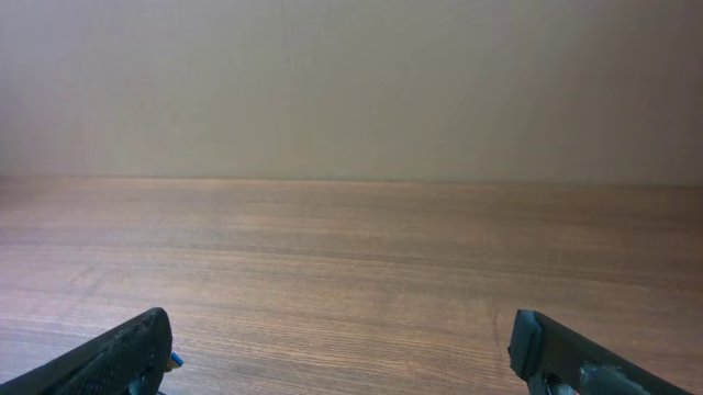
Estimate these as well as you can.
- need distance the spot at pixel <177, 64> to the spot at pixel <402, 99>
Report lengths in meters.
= 0.390
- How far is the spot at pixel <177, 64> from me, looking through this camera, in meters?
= 0.609
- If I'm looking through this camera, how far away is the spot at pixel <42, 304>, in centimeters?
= 39.1
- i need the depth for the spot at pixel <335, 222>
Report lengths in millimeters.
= 516
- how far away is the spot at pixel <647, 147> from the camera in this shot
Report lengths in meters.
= 0.534
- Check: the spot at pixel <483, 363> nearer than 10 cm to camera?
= no
